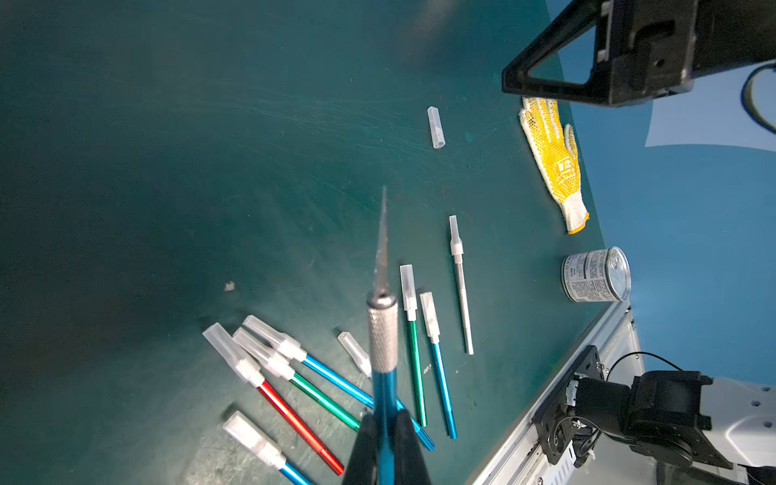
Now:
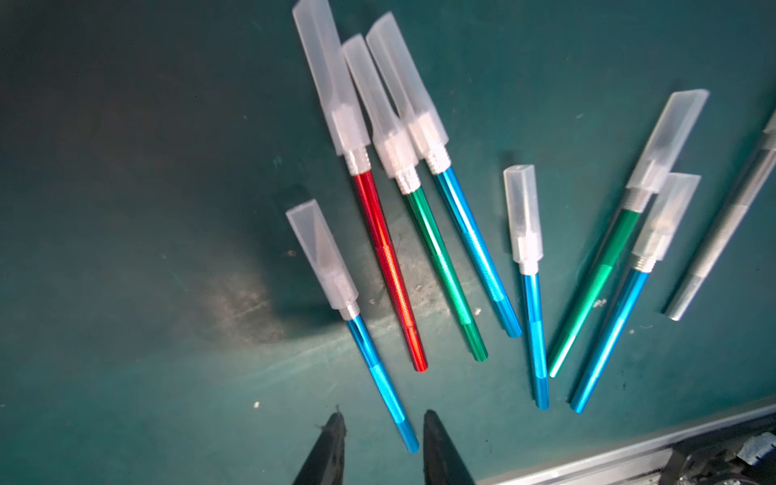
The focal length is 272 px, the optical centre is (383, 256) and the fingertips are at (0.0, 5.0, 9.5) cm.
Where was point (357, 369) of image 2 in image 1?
out of view
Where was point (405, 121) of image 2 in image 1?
[275, 348]
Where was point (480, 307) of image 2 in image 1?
[361, 411]
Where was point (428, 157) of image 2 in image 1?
[294, 357]
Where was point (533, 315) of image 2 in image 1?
[390, 398]
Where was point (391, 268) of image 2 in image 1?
[296, 422]
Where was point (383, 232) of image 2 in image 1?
[284, 406]
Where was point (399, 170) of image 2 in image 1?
[281, 372]
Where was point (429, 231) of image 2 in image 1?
[311, 391]
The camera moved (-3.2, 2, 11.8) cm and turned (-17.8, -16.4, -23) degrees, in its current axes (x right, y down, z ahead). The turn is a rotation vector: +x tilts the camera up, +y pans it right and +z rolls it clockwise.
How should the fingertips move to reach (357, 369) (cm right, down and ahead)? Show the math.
Match in image 1: out of view, so can't triangulate
Depth by eye ≈ 13.6 cm
Right of the camera ≈ -1.3 cm
Down from the camera ≈ 5.3 cm
Offset = (right, down, depth) - fingertips = (-1.3, 5.3, 13.6) - (0.0, 5.0, 9.5) = (-1.3, 0.3, 4.1) cm
Is that point where the fingertips would close? no
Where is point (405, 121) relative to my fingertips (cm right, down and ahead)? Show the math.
Match in image 1: (275, 348)
Lens distortion: small, but non-square pixels can throw off triangulation
Depth by eye ≈ 9.6 cm
Right of the camera ≈ 0.8 cm
Down from the camera ≈ -4.5 cm
Offset = (right, down, depth) - fingertips = (0.8, -4.5, 9.6) - (0.0, 5.0, 9.5) = (0.8, -9.5, 0.1) cm
Is that point where the fingertips would close? no
